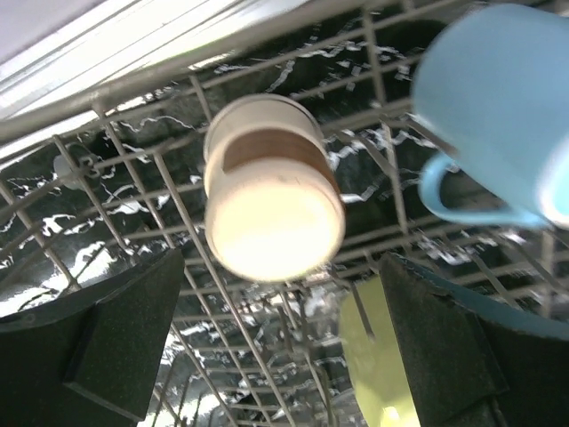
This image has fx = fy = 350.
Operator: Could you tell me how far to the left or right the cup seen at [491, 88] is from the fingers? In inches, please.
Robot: 3.7 inches right, more or less.
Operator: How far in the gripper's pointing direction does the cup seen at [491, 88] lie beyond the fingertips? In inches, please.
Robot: Roughly 2.5 inches.
